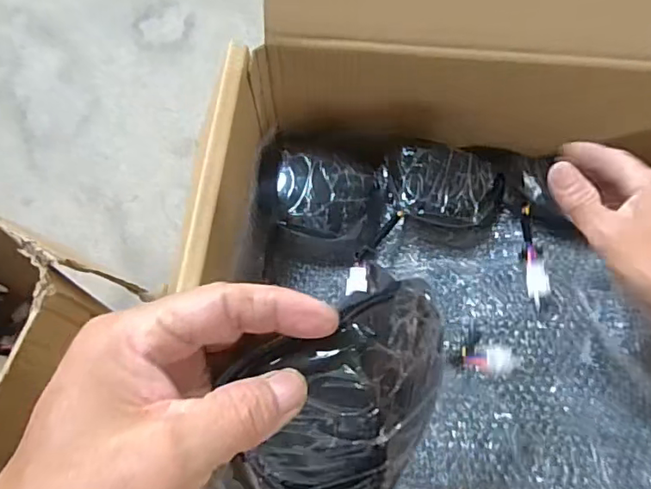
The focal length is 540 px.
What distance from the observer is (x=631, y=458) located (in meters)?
0.484

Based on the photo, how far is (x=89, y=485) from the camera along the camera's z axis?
0.168 meters

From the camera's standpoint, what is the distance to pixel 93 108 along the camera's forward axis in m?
0.968

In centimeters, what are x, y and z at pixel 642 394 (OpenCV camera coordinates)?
(29.9, 14.1, 50.8)

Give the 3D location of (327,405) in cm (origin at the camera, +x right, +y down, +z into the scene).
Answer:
(0.1, 6.8, 23.0)

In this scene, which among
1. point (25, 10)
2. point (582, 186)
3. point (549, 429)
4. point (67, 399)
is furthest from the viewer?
point (25, 10)

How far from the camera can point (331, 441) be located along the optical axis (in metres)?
0.238

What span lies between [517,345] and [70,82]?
2.898 feet

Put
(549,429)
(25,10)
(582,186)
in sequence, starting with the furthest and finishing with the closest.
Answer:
1. (25,10)
2. (549,429)
3. (582,186)

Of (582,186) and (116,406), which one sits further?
(582,186)

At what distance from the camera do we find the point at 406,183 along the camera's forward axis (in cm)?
56.2

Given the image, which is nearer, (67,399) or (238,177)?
(67,399)

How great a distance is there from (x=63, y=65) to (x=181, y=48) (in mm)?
215

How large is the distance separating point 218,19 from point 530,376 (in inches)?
33.57

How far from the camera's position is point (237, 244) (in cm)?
52.3

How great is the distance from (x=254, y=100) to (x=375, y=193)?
163 millimetres

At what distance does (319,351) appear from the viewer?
0.226m

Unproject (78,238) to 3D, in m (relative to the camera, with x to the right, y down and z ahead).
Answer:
(-0.406, -0.009, 0.888)

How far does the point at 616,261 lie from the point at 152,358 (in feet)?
1.030

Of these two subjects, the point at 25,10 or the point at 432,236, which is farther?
the point at 25,10

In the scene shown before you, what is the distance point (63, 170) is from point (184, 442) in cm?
85.3

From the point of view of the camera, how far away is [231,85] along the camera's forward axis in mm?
481

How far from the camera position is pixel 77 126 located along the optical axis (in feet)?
3.111
